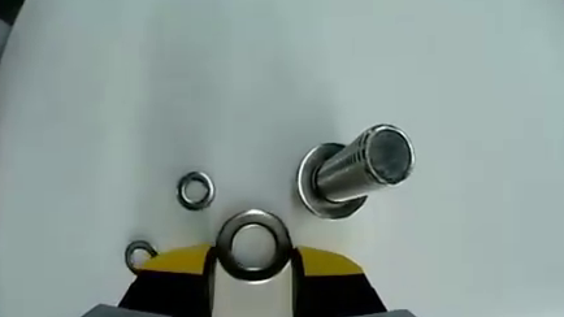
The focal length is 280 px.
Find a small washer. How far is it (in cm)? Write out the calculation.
Pixel: (194, 177)
Opposite edges: (177, 190), (215, 190)
Size in the image = 215 - 177 = 38 px
True size: about 1.9 cm
Depth = focal length * true size / size in the image = 280 * 1.9 / 38 = 14.0 cm
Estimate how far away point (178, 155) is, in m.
0.137
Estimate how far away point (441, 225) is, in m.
0.120
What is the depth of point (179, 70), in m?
0.152
